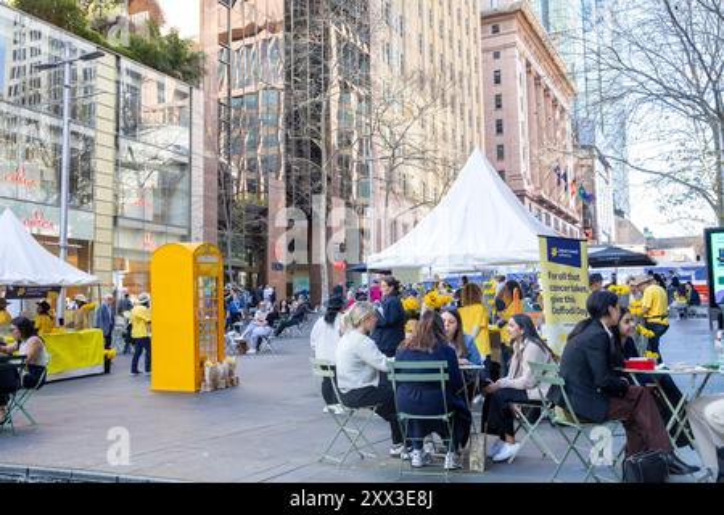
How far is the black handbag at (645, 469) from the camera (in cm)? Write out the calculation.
Opposite edges: (622, 467), (668, 467)
Real size ≈ 35.4 cm
Apparent size = 668 - 622 = 46 px
Focal length ≈ 680 px
Depth = focal length × real size / apparent size = 680 × 35.4 / 46 = 523.3 cm
